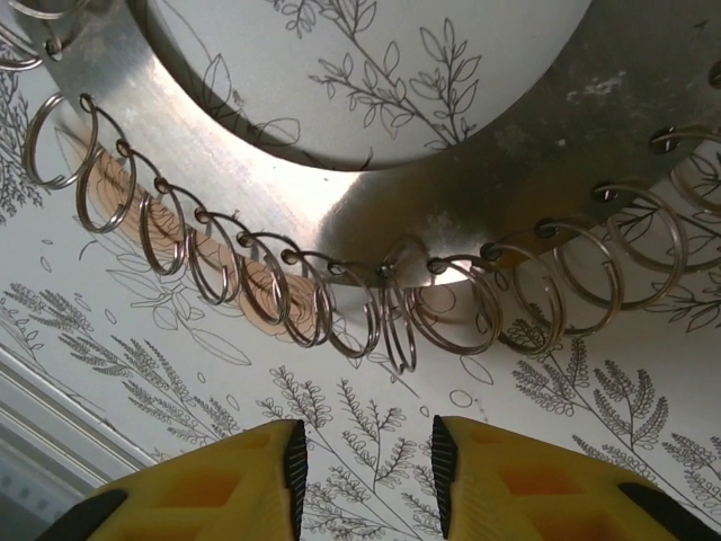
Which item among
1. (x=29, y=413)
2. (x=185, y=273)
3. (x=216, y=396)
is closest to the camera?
(x=185, y=273)

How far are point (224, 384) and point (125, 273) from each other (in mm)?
46

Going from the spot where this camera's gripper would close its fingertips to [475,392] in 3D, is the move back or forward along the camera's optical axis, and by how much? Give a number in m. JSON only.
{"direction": "forward", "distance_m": 0.021}

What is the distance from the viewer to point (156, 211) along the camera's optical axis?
4.43 inches

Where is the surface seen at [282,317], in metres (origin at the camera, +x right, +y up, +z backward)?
(-0.022, -0.013, -0.118)

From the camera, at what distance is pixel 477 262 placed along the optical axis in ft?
0.307

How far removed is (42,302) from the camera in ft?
0.479

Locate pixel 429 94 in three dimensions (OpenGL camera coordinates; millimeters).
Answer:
(12, 32, -80)

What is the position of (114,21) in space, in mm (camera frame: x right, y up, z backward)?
(-51, 51, -89)

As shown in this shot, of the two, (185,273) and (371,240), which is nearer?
(371,240)

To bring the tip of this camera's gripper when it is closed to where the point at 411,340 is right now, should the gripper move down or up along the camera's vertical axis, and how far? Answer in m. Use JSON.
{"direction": "up", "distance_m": 0.018}

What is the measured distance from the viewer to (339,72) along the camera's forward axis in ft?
0.272

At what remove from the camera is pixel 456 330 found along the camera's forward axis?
10.6cm

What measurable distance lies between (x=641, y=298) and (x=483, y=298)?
0.031m

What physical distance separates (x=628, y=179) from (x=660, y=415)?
60mm

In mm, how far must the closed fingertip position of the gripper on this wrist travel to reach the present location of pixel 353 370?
30

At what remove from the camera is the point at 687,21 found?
2.55 inches

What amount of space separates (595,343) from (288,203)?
0.075m

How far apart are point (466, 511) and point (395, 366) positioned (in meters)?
0.051

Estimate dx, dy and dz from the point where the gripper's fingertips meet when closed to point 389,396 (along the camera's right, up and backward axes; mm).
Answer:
(6, 0, -30)

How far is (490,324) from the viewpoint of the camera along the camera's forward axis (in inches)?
4.01

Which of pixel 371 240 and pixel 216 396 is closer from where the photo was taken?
pixel 371 240

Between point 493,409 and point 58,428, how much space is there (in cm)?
18.8

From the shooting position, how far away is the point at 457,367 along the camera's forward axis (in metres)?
0.111

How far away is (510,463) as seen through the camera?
0.229 ft

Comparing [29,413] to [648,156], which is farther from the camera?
[29,413]

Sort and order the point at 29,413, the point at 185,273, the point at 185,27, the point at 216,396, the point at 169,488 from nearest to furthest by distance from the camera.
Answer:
the point at 169,488
the point at 185,27
the point at 185,273
the point at 216,396
the point at 29,413
